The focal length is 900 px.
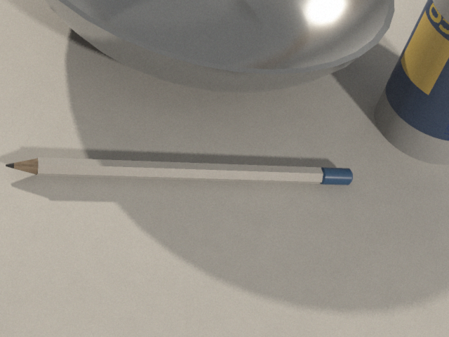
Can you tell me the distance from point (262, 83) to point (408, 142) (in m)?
0.09

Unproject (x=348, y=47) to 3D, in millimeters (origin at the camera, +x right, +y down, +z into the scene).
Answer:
(57, -56, 417)

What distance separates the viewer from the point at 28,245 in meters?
0.32

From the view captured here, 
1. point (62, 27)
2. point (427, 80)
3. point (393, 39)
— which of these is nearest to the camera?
point (427, 80)

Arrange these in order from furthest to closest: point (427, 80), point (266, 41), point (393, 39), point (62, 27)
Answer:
point (393, 39) > point (266, 41) > point (62, 27) > point (427, 80)

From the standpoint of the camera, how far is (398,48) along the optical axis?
1.563 feet

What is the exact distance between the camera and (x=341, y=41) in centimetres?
42.7

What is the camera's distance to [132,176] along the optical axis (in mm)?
354

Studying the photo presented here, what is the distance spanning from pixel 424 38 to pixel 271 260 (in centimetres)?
12.1

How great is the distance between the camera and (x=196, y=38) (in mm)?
429

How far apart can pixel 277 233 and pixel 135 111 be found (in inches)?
3.27

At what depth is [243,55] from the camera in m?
0.43

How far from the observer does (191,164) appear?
0.36 meters

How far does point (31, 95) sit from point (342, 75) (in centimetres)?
15.6

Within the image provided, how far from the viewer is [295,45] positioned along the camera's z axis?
44.0 centimetres

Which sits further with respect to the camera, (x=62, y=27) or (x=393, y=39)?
(x=393, y=39)

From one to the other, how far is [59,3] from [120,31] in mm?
64

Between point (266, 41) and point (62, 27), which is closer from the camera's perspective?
point (62, 27)

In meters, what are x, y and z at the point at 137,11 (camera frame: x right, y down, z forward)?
(-0.042, -0.075, 0.432)

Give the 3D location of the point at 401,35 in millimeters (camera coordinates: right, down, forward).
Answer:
(96, -72, 487)

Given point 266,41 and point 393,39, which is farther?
point 393,39

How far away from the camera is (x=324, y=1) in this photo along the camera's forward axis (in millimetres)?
456

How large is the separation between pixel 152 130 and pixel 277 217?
6.6cm
